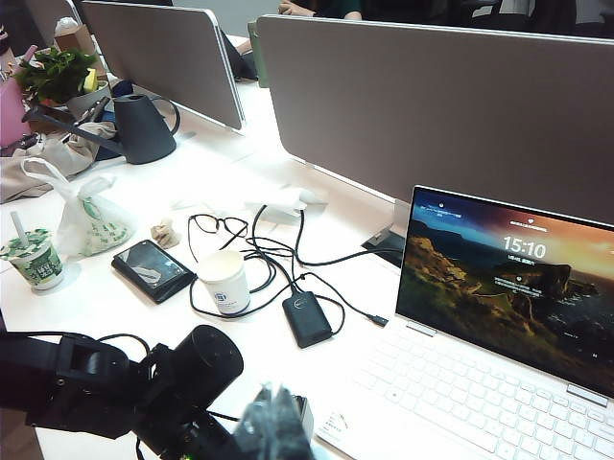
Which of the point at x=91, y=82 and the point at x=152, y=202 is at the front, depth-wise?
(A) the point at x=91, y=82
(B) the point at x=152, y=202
B
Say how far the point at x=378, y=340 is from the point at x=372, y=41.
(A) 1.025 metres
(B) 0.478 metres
B
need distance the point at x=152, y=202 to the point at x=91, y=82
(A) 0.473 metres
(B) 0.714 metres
B
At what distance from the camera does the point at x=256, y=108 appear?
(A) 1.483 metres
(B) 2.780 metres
A
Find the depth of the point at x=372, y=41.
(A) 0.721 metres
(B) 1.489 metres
A
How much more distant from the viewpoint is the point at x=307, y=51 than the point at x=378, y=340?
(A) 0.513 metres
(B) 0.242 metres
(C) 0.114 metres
B
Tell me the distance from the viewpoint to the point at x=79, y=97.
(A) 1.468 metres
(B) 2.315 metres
A
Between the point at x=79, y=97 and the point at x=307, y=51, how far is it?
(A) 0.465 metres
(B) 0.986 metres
B
